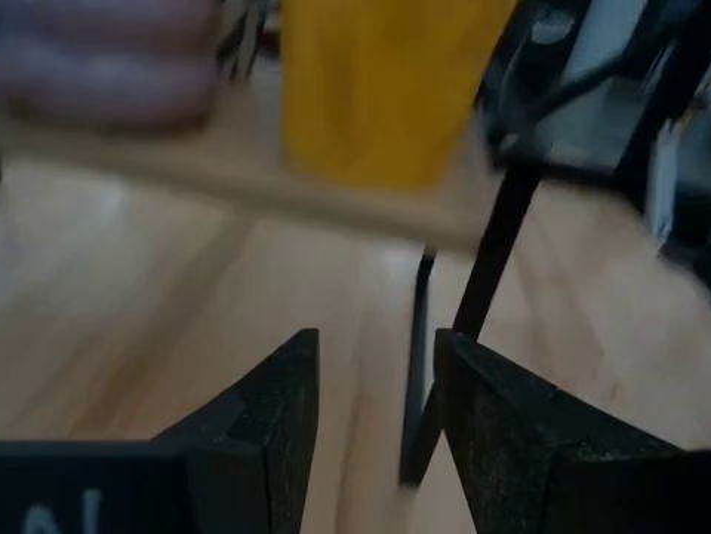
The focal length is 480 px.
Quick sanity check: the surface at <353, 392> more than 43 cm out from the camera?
no
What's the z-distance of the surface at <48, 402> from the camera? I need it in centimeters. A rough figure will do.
Looks like 24 cm.
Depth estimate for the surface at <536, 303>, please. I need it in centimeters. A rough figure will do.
About 41 cm from the camera.
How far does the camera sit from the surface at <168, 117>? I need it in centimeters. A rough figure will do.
Estimated at 19 cm.
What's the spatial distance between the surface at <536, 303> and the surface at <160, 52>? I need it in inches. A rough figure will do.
About 14 in, straight-line.
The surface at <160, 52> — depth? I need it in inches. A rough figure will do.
Approximately 7 in.
